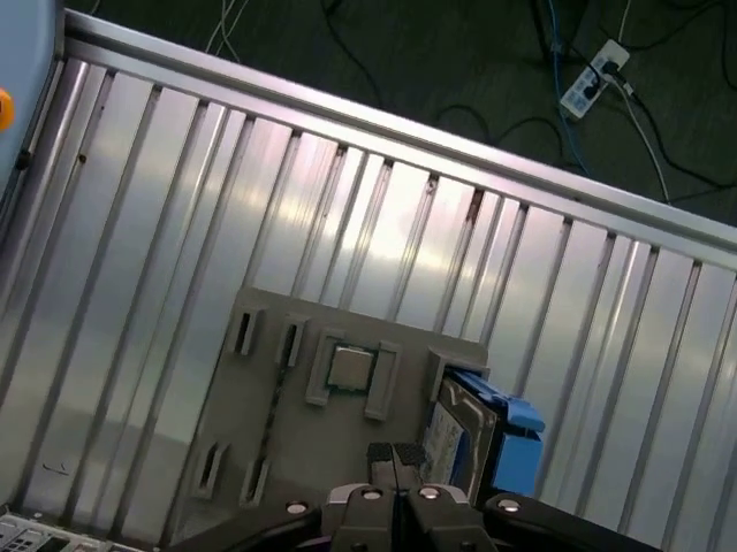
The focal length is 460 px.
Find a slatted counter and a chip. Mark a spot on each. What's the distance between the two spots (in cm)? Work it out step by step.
Slatted counter: at (174, 230), depth ≈ 37.0 cm
Chip: at (348, 366), depth ≈ 35.5 cm
Difference in the image plane ≈ 17.8 cm
Depth difference = 37.0 − 35.5 = 1.5 cm
Straight-line distance = √(difference in the image plane² + depth difference²) = √(17.8² + 1.5²) = 17.9 cm
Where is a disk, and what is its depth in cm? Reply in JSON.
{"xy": [451, 429], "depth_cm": 28.1}
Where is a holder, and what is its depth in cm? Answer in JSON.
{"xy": [278, 461], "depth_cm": 36.1}
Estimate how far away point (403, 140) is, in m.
0.385
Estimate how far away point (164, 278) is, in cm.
36.9
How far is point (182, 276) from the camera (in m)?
0.369
